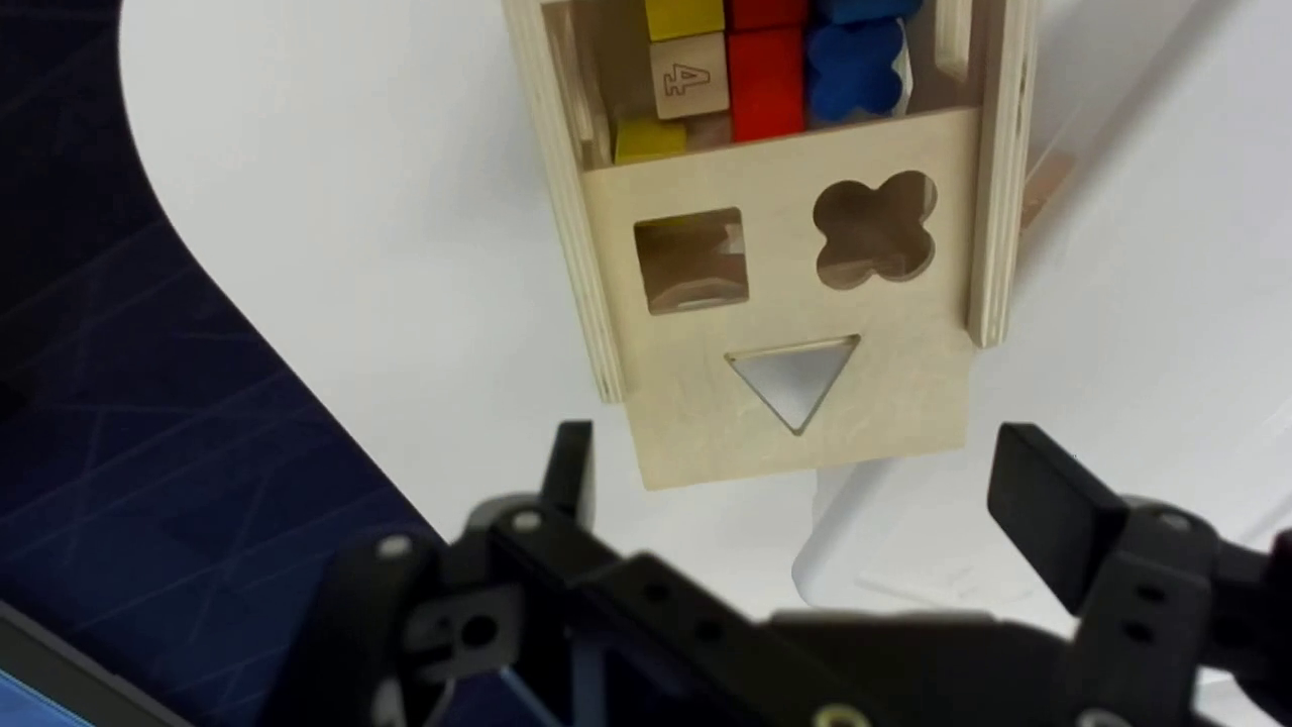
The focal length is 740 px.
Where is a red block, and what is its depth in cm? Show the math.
Position in the image: (764, 52)
Edges: (730, 86), (803, 82)
Size in pixels = sqrt((803 - 730)^2 + (86 - 82)^2) = 73 px
Real size ≈ 2.8 cm
Depth = focal length * real size / size in pixels = 740 * 2.8 / 73 = 28.4 cm
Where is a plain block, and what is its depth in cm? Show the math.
Position in the image: (688, 59)
Edges: (653, 80), (727, 72)
Size in pixels = sqrt((727 - 653)^2 + (80 - 72)^2) = 74 px
Real size ≈ 3.0 cm
Depth = focal length * real size / size in pixels = 740 * 3.0 / 74 = 30.0 cm
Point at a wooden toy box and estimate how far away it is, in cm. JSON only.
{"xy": [881, 306], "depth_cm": 25.5}
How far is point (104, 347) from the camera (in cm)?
126.2
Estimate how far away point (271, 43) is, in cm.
31.1
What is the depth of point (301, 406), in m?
1.318
